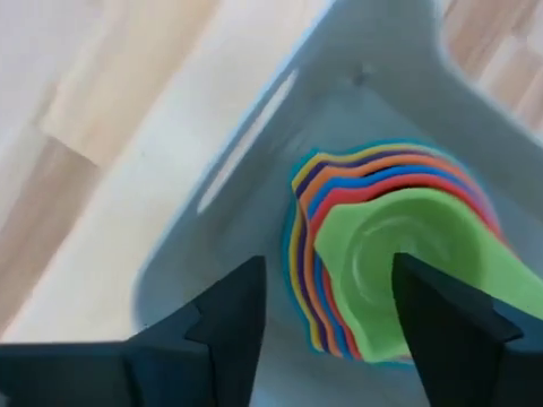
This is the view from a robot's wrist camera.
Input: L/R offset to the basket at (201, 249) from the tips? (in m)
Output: left 0.056m
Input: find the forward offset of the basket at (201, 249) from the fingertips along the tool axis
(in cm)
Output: 6.5cm
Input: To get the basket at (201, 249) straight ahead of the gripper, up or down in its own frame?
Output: down
